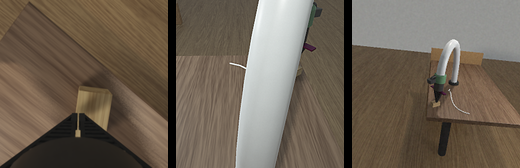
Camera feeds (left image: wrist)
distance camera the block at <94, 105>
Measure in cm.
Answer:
Approximately 15.8cm
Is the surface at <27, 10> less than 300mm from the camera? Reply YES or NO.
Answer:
YES
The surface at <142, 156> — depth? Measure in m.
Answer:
Approximately 0.198m
